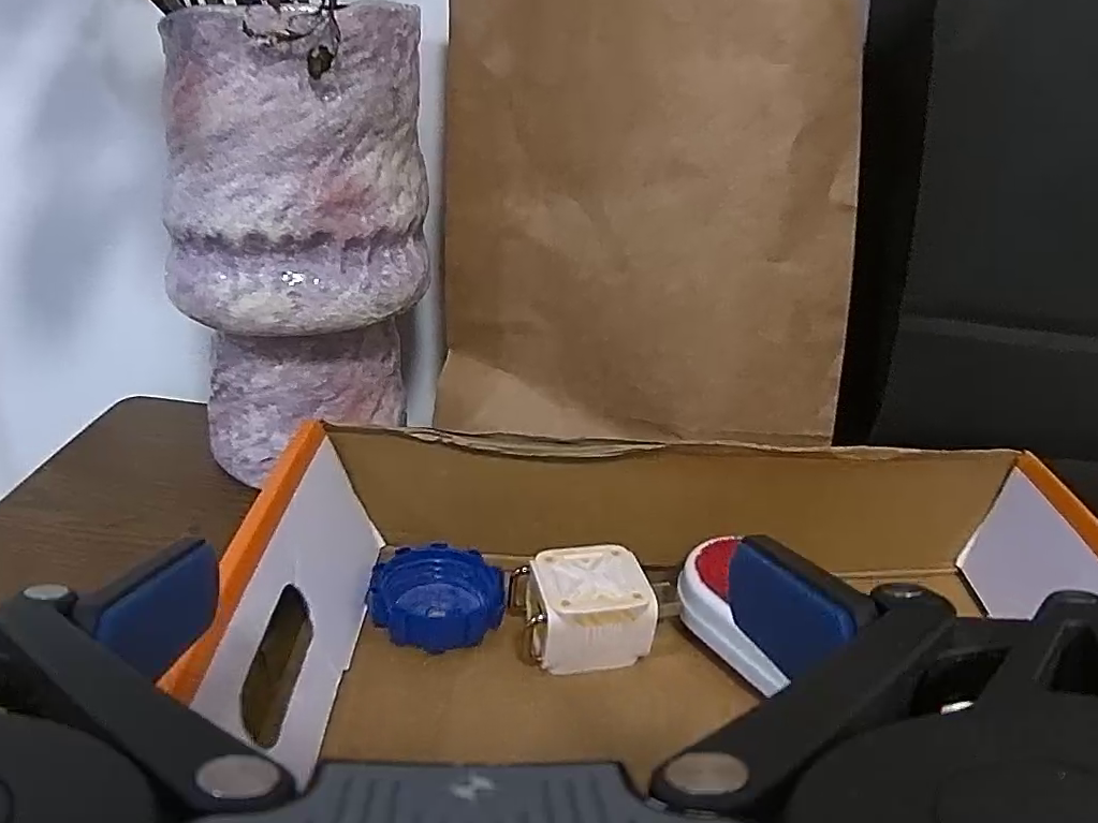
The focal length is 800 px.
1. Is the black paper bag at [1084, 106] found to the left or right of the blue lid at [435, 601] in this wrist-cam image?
right
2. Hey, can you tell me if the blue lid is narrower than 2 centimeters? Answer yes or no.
no
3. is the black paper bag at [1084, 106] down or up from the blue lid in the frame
up
